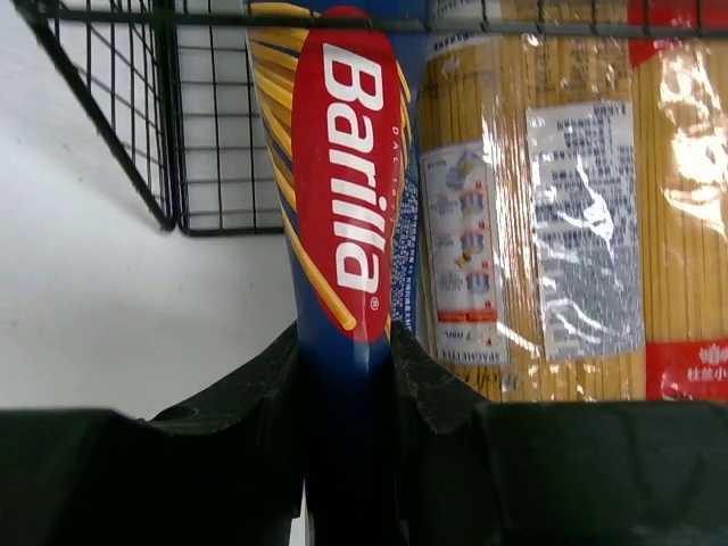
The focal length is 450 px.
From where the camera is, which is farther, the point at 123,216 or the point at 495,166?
the point at 123,216

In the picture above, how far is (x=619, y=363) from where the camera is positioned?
156mm

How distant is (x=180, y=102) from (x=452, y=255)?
120 mm

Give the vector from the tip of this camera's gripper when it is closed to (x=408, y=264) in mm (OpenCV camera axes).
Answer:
(20, -21, 3)

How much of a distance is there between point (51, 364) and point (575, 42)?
0.748 ft

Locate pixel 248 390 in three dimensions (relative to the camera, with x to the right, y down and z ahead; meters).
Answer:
(-0.023, 0.022, 0.086)

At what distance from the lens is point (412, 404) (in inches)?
3.04

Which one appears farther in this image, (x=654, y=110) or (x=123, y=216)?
(x=123, y=216)

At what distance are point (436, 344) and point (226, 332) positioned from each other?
84mm

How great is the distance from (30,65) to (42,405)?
133 millimetres

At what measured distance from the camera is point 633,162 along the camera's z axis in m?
0.152

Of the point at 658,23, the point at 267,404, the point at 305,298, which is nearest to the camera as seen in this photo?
the point at 267,404

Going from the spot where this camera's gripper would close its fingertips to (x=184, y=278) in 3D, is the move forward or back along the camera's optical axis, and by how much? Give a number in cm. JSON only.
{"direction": "forward", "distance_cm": 2.9}

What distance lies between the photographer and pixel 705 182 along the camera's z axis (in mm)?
158

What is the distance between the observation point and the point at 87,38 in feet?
0.537

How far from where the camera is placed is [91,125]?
0.564 ft

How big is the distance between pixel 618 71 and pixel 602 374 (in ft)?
0.343

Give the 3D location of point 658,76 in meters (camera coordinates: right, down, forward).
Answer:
(0.101, -0.070, 0.152)

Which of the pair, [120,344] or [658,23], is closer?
[658,23]

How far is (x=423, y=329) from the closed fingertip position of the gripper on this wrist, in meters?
0.037

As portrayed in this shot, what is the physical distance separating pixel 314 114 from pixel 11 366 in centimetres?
16.7

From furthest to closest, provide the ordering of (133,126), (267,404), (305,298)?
(133,126), (305,298), (267,404)

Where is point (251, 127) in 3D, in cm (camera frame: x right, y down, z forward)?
(-4.6, -6.0, 17.6)

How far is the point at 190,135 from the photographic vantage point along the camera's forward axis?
174mm

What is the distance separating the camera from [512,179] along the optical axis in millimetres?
153

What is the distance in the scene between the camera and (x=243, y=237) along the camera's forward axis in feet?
0.587

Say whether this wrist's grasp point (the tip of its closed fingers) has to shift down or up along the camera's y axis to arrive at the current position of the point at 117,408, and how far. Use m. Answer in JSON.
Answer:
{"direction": "down", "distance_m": 0.038}
